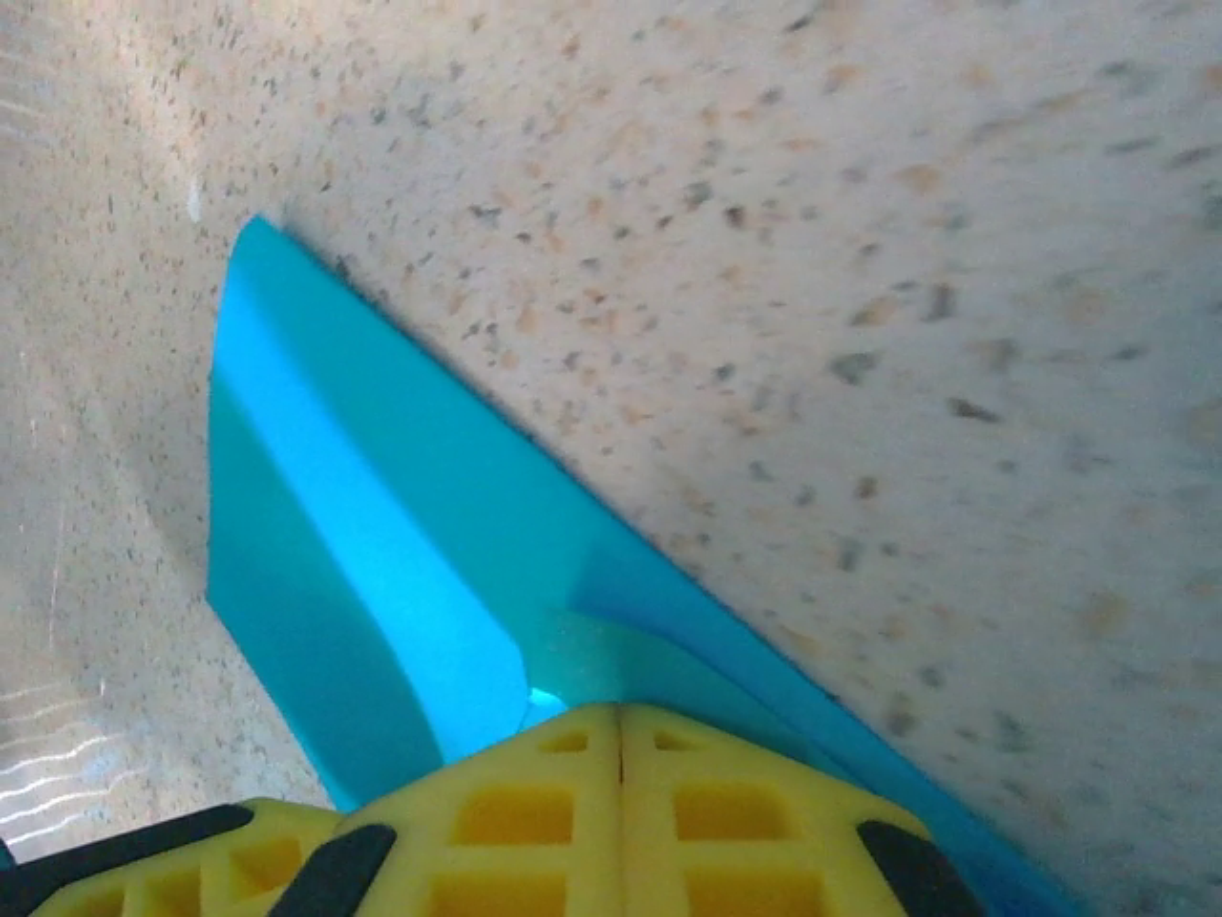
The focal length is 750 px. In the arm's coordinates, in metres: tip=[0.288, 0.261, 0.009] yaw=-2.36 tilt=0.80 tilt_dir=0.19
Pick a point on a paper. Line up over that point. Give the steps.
Paper: at (365, 516)
Spot straight below the gripper: (639, 736)
Gap right in the image ~ -0.060 m
Gap up in the image ~ 0.025 m
Image right, in the arm's axes = (cos(yaw), sin(yaw)) = (cos(-2.36), sin(-2.36)) = (-0.710, -0.704)
Image up, in the arm's axes = (-sin(yaw), cos(yaw)) = (0.704, -0.710)
Move = gap right * image right + gap up * image up = -0.060 * (-0.710, -0.704) + 0.025 * (0.704, -0.710) = (0.060, 0.024) m
New position = tip + move = (0.288, 0.261) + (0.060, 0.024) = (0.348, 0.285) m
Distance to move = sqrt(0.060**2 + 0.024**2) = 0.065 m
Lined up to begin with (within 0.02 m)? 0.065 >= 0.02, so no
